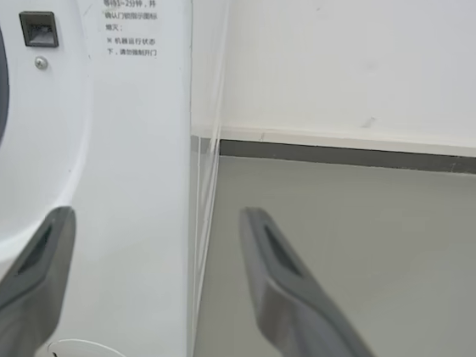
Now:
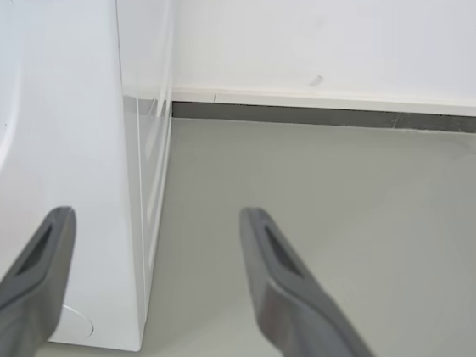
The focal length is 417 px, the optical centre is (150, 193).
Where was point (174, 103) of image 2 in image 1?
[222, 142]
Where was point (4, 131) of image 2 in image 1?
[69, 177]
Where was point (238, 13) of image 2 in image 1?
[289, 54]
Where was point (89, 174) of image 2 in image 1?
[149, 222]
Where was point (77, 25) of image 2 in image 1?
[152, 82]
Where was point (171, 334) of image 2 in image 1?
out of view
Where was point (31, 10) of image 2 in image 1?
[108, 67]
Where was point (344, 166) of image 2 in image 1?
[399, 211]
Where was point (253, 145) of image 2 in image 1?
[301, 186]
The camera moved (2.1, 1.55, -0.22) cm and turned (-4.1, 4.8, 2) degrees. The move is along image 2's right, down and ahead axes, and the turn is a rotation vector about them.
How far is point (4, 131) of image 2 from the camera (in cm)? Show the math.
In image 1: (69, 177)
Lens distortion: small
Without the rotation = (69, 177) rotated by (4.1, -4.8, -2) degrees = (30, 150)
Disparity in x = 30 - 4 = 26 px
Pixels from centre = 30 - 150 = -120 px
Depth = (focal length * move right - pixels from centre * move ahead) / disparity = (417 * 2.1 - (-120) * (-0.22)) / 26 = (875.7 - 26.4) / 26 = 849.3 / 26 = 32.7 cm
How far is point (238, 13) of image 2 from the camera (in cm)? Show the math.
In image 1: (289, 54)
Lens distortion: small
Without the rotation = (289, 54) rotated by (4.1, -4.8, -2) degrees = (249, 20)
Disparity in x = 249 - 238 = 11 px
Pixels from centre = 249 - 150 = 99 px
Depth = (focal length * move right - pixels from centre * move ahead) / disparity = (417 * 2.1 - 99 * (-0.22)) / 11 = (875.7 - (-21.78)) / 11 = 897.48 / 11 = 81.6 cm
